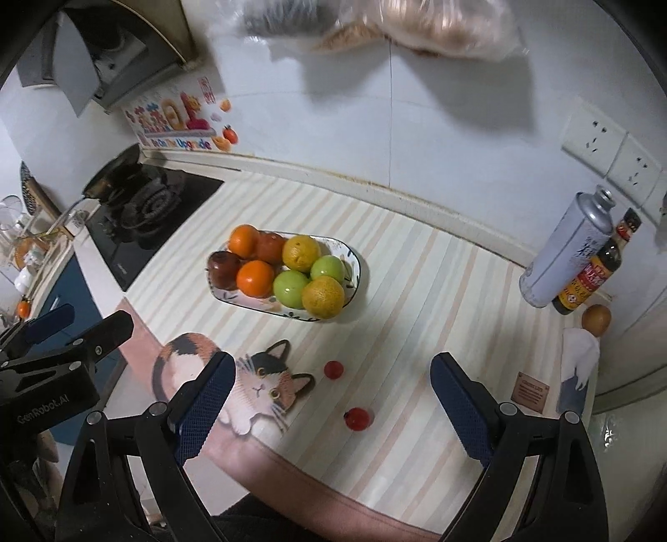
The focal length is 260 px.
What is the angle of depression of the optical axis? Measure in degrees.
56°

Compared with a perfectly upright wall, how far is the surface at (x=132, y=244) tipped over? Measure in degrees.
89°

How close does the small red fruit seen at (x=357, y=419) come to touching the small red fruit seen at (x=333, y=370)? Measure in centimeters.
5 cm

